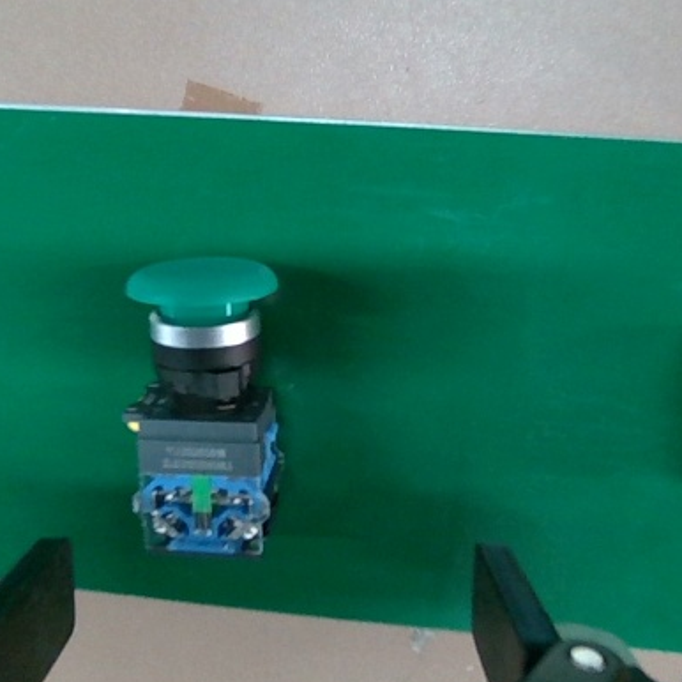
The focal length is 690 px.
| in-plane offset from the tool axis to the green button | left: 2.0 cm / up: 3.5 cm |
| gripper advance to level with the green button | 1.4 cm |
